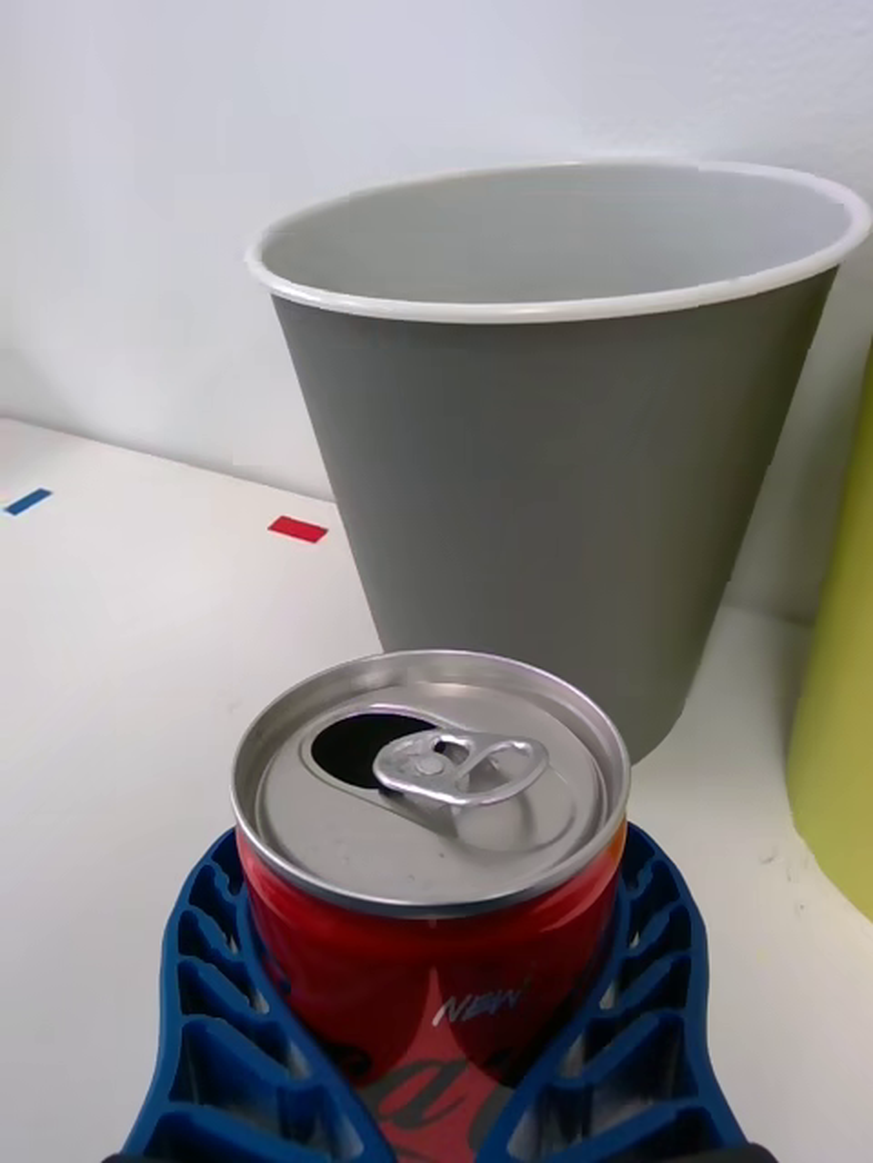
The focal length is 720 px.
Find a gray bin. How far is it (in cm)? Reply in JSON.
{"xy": [564, 437], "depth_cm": 20.1}
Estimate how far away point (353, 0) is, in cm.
33.9
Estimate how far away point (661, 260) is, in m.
0.318
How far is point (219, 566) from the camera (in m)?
0.493
